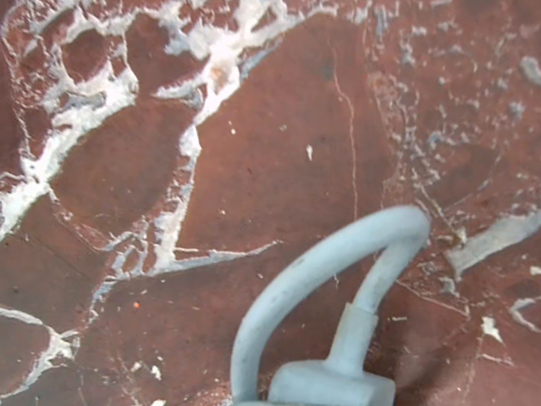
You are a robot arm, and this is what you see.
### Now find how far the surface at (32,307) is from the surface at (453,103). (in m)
Just about 0.198m.

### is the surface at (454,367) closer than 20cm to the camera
yes

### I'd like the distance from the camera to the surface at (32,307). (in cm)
The camera is 22.2cm from the surface at (32,307).

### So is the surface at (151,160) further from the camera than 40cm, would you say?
no

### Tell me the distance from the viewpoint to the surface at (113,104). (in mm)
It's 210mm away.

